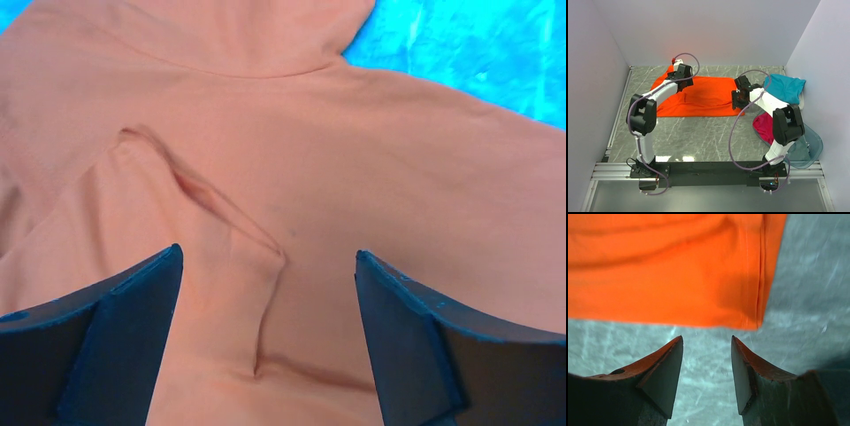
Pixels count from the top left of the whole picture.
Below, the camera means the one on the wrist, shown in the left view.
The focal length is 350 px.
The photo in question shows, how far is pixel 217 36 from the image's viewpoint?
244 millimetres

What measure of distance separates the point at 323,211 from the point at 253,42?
130 mm

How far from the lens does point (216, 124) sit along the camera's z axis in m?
0.24

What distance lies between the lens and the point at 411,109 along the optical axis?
0.818ft

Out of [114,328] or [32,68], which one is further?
[32,68]

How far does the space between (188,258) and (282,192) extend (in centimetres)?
8.1

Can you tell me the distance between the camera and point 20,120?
0.783 ft

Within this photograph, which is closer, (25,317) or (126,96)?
(25,317)

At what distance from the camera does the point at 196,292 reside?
24.3 centimetres

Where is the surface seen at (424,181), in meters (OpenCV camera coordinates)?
(0.103, -0.024, 0.250)

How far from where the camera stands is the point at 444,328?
7.1cm

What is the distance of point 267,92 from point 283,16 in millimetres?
56

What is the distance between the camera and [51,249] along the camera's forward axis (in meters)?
0.24

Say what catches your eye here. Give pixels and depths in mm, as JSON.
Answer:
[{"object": "shirt", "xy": [265, 204], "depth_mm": 245}]

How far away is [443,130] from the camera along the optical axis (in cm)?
25.0

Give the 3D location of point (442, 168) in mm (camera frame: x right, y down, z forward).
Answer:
(116, -34, 250)

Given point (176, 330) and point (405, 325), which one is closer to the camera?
point (405, 325)
